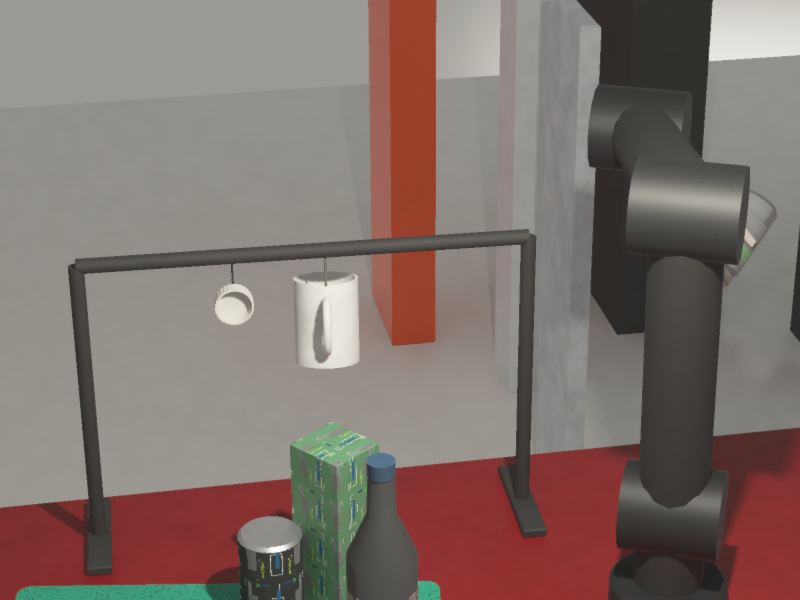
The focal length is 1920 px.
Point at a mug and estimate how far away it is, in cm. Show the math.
Pixel: (326, 319)
Edges: (325, 286), (328, 368)
Size in pixels = √((328 − 325)² + (368 − 286)²) = 82 px
Physical size ≈ 10.0 cm
Depth = focal length × physical size ÷ size in pixels = 1920 × 10.0 ÷ 82 = 234.1 cm
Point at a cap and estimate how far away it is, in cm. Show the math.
Pixel: (233, 304)
Edges: (214, 304), (253, 304)
Size in pixels = 253 − 214 = 39 px
Physical size ≈ 4.6 cm
Depth = focal length × physical size ÷ size in pixels = 1920 × 4.6 ÷ 39 = 226.5 cm
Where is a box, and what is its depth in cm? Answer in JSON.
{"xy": [328, 503], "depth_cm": 216.6}
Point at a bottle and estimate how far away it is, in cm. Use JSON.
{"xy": [381, 542], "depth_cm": 197.9}
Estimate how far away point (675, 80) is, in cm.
460.0
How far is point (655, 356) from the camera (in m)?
2.062
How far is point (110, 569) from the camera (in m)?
2.312
